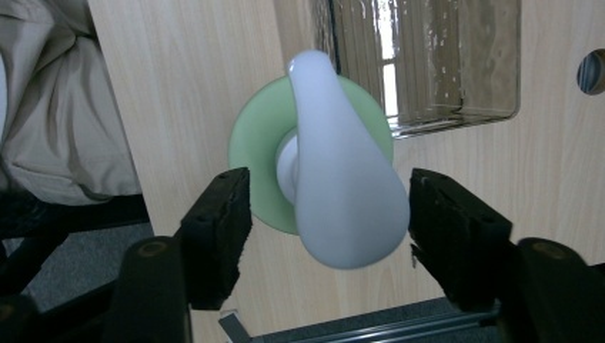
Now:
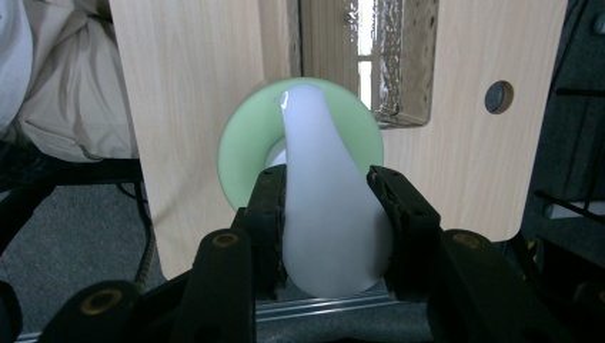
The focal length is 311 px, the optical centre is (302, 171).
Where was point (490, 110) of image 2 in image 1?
[584, 91]
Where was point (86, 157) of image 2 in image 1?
[89, 199]
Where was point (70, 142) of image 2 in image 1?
[66, 181]
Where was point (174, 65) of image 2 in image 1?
[175, 76]
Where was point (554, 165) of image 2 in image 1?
out of view
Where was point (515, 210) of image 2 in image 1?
out of view
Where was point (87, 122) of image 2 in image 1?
[83, 157]
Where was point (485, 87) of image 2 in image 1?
[577, 61]
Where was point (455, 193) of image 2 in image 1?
[546, 204]
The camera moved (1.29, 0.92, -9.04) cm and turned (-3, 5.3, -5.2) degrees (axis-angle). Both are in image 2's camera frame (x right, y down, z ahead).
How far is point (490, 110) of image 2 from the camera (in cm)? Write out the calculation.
Same point in image 1: (584, 91)
Lens distortion: small
With the camera's turn undone = (584, 91) rotated by (3, -5.3, 5.2) degrees = (545, 103)
Disparity in x = 545 - 490 = 55 px
Pixels from centre = 545 - 302 = 243 px
Depth = (focal length × move right - pixels from centre × move ahead) / disparity = (311 × 1.29 - 243 × (-9.04)) / 55 = (401.19 - (-2196.72)) / 55 = 2597.91 / 55 = 47.2 cm
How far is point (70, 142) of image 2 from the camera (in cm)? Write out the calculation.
Same point in image 1: (66, 181)
Lens distortion: small
With the camera's turn undone = (66, 181) rotated by (3, -5.3, 5.2) degrees = (18, 140)
Disparity in x = 18 - 70 = -52 px
Pixels from centre = 18 - 302 = -284 px
Depth = (focal length × move right - pixels from centre × move ahead) / disparity = (311 × 1.29 - (-284) × (-9.04)) / (-52) = (401.19 - 2567.36) / (-52) = -2166.17 / (-52) = 41.7 cm
